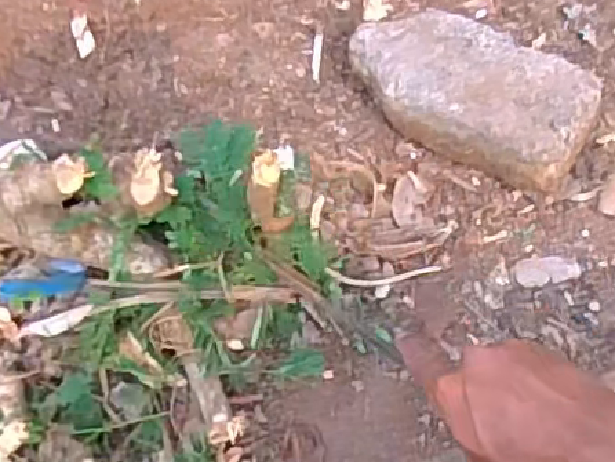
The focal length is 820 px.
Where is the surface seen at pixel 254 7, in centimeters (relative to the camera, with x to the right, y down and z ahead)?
(-4.8, -21.3, 80.1)

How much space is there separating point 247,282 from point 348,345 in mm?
88

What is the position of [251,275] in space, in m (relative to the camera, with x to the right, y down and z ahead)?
(-0.038, 0.031, 0.589)

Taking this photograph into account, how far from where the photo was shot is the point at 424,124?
64.9 centimetres

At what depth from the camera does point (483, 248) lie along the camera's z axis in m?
0.64

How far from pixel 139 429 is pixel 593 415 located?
0.31 metres

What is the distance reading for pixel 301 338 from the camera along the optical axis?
602mm

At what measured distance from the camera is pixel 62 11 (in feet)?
2.70

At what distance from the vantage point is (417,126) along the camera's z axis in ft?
2.16

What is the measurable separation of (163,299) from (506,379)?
257 millimetres

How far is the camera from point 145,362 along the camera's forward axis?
57.4cm

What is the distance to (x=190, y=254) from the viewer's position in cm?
58.8

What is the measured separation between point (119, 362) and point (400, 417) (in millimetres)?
196

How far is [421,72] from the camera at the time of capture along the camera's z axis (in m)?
0.65

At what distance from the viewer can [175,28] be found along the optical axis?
2.579ft

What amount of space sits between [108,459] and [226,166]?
21.1 cm

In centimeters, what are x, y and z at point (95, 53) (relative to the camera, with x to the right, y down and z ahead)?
(-19.2, -16.3, 79.1)
